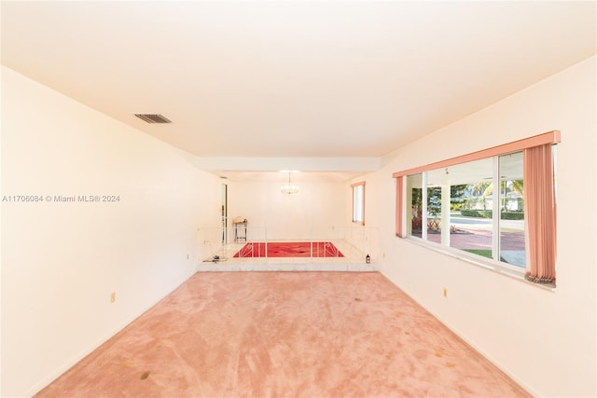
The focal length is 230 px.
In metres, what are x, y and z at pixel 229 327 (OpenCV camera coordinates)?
(-0.87, 1.64, 2.91)

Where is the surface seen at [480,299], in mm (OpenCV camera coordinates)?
(1956, 1081, 2445)

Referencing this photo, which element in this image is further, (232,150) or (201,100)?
(232,150)

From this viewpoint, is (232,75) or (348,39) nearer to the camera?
(348,39)

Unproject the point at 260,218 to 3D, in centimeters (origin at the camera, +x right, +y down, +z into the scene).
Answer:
(-147, 76, 887)

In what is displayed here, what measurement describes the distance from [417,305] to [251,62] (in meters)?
3.90

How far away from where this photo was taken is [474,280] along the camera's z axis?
8.34ft

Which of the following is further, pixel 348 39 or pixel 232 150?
pixel 232 150

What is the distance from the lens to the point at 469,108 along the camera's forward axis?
2414 millimetres

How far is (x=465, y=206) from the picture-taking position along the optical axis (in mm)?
3707

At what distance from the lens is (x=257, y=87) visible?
191cm

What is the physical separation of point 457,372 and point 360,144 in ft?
10.6

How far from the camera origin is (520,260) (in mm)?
2496

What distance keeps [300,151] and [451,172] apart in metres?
2.58

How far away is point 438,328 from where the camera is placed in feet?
9.43

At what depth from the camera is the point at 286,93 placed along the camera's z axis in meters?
2.03

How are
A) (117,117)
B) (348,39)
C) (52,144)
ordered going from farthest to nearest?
1. (117,117)
2. (52,144)
3. (348,39)

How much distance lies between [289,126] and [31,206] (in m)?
2.57

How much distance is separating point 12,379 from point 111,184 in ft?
6.06

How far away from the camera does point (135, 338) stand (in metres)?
2.65

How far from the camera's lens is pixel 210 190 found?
6129mm

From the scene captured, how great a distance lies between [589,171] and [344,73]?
1.81 meters

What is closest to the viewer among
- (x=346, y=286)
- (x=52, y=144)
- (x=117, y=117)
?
(x=52, y=144)
